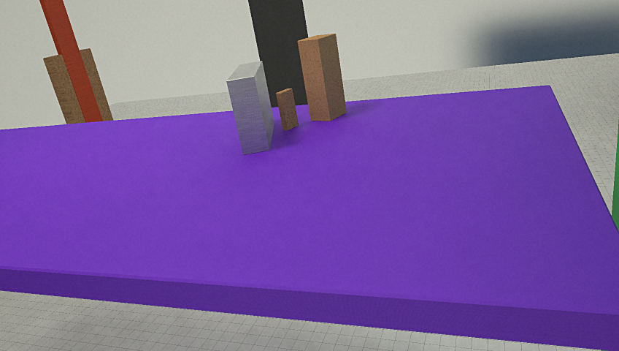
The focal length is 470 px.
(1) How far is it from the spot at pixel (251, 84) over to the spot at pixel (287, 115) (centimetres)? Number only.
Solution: 12
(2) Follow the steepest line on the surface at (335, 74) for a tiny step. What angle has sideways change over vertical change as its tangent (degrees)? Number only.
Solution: 0
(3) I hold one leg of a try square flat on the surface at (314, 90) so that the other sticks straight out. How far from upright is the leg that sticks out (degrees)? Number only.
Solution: 90
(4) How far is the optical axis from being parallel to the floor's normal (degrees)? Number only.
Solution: 69
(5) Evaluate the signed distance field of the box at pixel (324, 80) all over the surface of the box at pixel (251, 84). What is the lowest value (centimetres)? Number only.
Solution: 6
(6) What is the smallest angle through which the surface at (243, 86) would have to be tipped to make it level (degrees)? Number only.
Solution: 90
